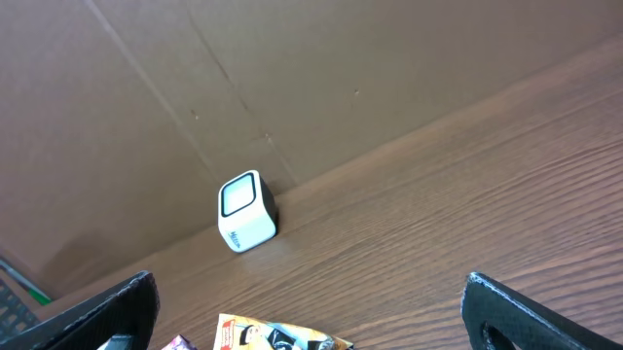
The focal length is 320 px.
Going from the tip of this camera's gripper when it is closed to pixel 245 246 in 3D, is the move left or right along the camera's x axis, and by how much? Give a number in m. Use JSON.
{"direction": "left", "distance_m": 0.106}

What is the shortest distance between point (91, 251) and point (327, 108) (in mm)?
698

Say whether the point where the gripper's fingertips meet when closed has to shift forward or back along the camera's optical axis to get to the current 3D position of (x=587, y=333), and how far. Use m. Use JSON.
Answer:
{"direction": "back", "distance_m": 0.035}

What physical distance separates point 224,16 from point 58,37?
1.027 ft

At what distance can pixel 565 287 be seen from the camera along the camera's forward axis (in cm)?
24.0

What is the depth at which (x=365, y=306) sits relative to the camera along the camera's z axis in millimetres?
319

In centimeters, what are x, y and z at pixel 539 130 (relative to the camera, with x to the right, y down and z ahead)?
(30.3, -5.7, 41.0)

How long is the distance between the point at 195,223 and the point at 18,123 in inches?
16.22

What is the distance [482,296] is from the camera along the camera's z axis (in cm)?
8.5

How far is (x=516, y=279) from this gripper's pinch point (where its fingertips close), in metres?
0.25

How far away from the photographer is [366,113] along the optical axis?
0.60 m

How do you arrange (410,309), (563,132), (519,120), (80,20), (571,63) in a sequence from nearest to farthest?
(410,309)
(563,132)
(519,120)
(571,63)
(80,20)

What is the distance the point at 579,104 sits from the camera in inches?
16.31

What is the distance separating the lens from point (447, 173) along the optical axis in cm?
43.6

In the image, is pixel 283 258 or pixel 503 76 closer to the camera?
pixel 283 258

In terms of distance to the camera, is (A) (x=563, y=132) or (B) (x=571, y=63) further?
(B) (x=571, y=63)

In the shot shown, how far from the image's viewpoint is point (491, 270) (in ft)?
0.93

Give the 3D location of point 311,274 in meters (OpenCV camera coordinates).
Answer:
(0.004, 0.129, 0.404)

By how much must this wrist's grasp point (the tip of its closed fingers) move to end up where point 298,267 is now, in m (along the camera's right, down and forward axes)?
(-0.014, 0.093, 0.335)

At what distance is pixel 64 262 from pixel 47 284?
111 mm

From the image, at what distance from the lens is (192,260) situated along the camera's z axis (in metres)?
0.63

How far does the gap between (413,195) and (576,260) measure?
199mm

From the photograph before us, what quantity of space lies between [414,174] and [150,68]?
508 millimetres

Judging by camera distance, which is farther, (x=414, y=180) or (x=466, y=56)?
(x=466, y=56)

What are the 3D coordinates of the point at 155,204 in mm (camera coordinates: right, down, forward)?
(-351, 70, 720)

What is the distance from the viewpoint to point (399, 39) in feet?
1.77

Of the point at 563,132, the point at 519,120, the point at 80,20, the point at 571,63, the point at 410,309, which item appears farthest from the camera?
the point at 80,20
